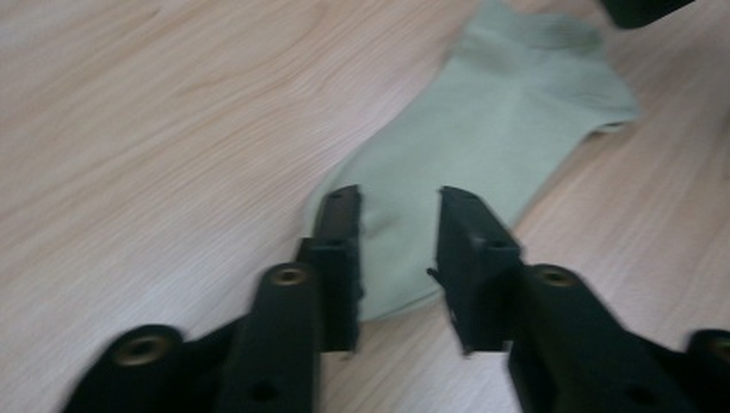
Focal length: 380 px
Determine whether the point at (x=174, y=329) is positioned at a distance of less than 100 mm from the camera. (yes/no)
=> Yes
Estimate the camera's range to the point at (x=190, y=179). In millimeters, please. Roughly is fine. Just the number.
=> 173
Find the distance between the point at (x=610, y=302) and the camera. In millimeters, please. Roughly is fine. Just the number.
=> 161
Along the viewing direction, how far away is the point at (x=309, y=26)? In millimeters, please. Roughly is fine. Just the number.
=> 213
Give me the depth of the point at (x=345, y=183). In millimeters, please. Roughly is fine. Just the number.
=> 170
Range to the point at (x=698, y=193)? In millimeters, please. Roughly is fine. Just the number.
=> 183
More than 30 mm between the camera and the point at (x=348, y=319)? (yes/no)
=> Yes
